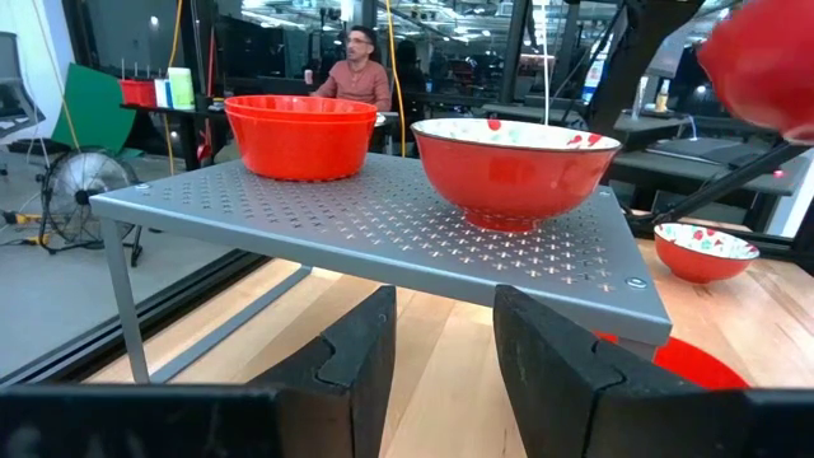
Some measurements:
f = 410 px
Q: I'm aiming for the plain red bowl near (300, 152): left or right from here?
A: Left.
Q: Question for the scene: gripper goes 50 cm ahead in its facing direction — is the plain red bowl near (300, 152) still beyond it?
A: No.
